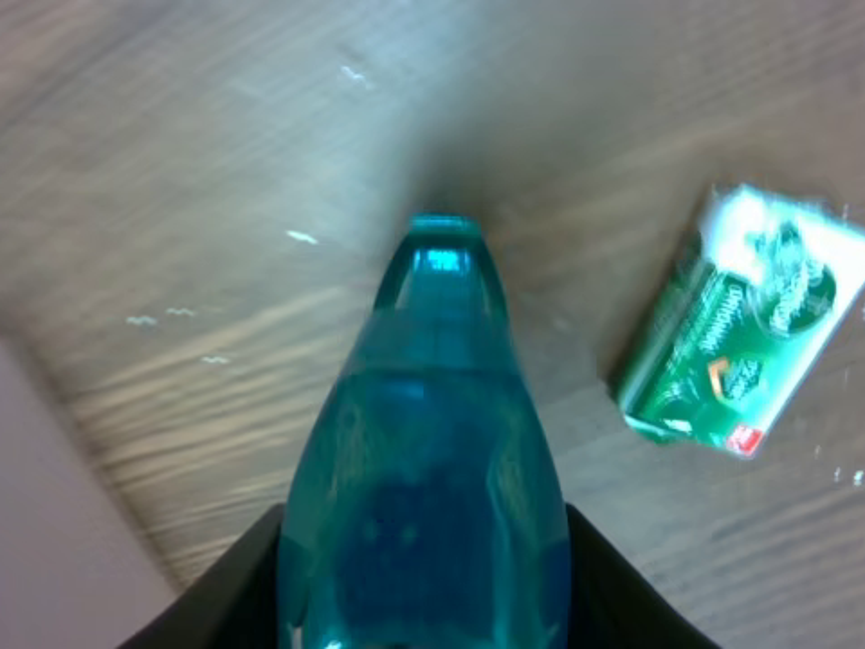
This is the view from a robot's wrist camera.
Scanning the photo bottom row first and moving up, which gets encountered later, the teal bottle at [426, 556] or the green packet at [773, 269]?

the green packet

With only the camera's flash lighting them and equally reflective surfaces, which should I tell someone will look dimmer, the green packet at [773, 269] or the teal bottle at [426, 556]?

the green packet

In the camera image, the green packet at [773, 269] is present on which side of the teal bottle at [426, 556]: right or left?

right

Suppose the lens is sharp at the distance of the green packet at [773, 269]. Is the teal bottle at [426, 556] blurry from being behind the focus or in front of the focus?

in front of the focus

